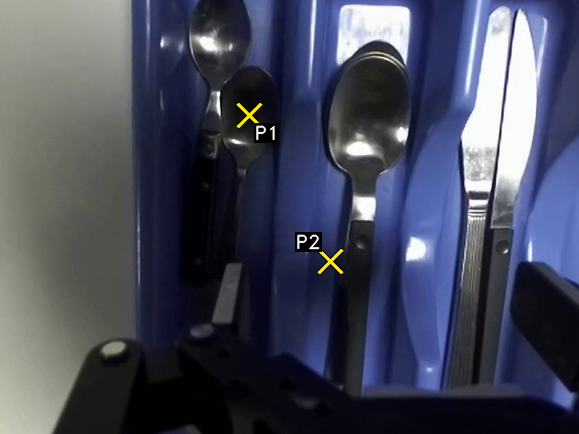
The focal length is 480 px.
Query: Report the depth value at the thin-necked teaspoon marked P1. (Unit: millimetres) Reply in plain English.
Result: In camera coordinates, the thin-necked teaspoon marked P1 has a depth of 236 mm.
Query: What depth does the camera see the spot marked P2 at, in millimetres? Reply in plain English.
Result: The z-distance from the camera to the spot marked P2 is 261 mm.
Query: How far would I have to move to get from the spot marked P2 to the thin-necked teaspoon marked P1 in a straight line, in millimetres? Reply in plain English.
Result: The actual distance between the spot marked P2 and the thin-necked teaspoon marked P1 is close to 88 mm.
